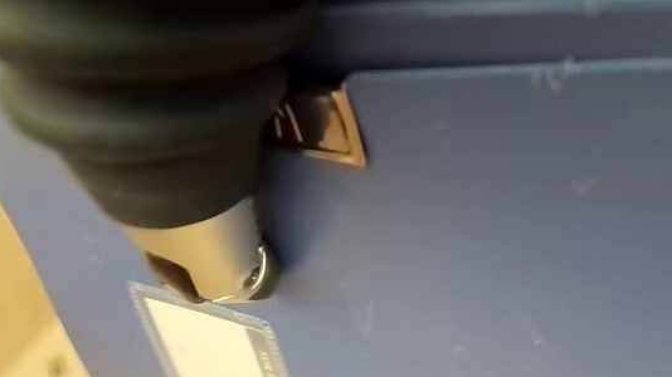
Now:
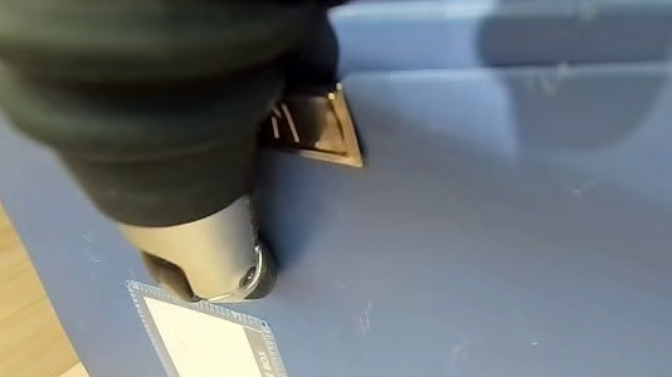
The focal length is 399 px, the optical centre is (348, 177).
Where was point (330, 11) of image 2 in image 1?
moved
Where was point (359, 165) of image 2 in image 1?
moved
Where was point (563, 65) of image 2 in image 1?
moved
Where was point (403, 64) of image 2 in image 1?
moved
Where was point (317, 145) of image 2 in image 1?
moved
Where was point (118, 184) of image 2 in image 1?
on the gripper
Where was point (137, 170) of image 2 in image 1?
on the gripper
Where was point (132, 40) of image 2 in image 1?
moved
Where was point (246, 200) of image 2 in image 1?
on the gripper
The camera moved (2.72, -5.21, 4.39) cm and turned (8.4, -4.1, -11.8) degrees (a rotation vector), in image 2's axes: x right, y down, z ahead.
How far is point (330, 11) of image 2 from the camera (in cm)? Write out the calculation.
Same point in image 1: it moved, so can't triangulate
Depth: about 7.7 cm
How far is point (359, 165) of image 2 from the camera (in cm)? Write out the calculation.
Same point in image 1: it moved, so can't triangulate
Depth: about 8.5 cm
